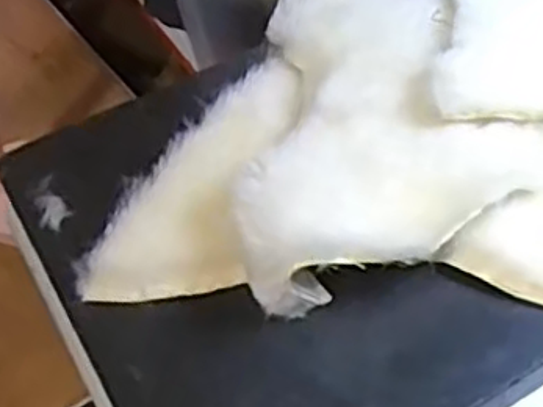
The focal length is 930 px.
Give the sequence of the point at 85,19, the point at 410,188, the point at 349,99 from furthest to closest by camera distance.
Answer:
the point at 85,19, the point at 349,99, the point at 410,188

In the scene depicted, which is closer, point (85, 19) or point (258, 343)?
point (258, 343)

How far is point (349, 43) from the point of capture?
1.597ft

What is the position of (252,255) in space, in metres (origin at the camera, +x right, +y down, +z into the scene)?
(-0.008, 0.023, 0.411)

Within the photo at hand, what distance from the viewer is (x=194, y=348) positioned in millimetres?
429

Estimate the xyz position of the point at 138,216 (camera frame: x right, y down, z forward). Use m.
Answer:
(-0.064, 0.006, 0.456)

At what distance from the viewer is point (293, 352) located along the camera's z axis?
41.8cm

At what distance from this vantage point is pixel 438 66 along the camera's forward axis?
453mm

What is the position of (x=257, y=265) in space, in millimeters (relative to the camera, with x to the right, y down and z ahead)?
(-6, 27, 411)

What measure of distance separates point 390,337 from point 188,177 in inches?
5.00

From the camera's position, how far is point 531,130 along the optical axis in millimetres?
446

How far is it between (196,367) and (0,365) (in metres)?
0.34

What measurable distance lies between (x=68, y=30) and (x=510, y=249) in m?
0.63

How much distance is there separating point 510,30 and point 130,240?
22.0cm

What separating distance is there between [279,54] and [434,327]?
0.610 ft

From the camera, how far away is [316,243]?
40.2 centimetres

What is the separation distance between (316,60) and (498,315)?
0.17 meters

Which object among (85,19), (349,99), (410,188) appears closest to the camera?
(410,188)

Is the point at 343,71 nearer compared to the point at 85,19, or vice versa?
the point at 343,71

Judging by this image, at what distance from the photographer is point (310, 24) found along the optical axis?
0.50 meters

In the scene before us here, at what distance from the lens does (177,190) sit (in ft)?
1.51

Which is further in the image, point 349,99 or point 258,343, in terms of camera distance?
point 349,99

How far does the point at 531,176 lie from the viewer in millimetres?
432
